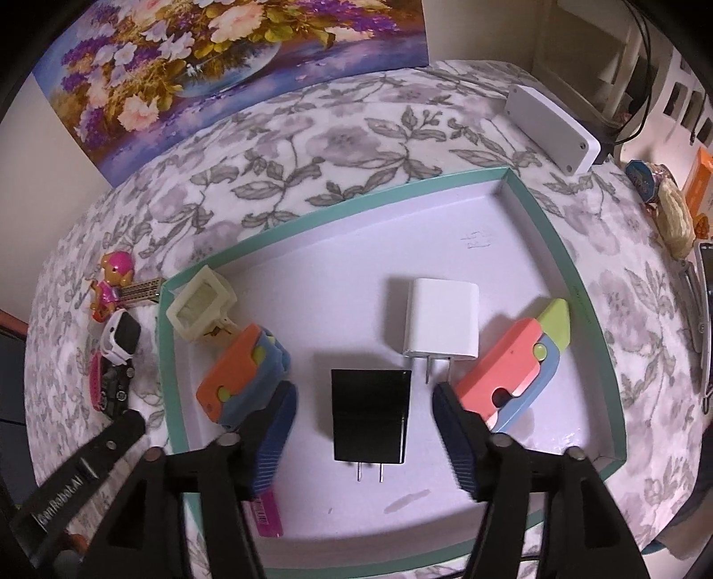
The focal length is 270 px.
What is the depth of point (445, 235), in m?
0.185
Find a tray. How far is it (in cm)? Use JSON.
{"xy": [325, 278], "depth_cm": 18.8}
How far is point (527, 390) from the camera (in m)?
0.130
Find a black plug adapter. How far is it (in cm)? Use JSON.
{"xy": [370, 401], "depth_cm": 13.2}
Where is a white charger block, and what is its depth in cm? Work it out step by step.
Pixel: (441, 324)
Opposite edges: (440, 357), (444, 279)
Apparent size = √((444 - 440)² + (357 - 279)²) = 78 px
Real size ≈ 4.3 cm
Depth = focal length · real size / apparent size = 270 · 4.3 / 78 = 14.9 cm
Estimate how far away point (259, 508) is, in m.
0.137
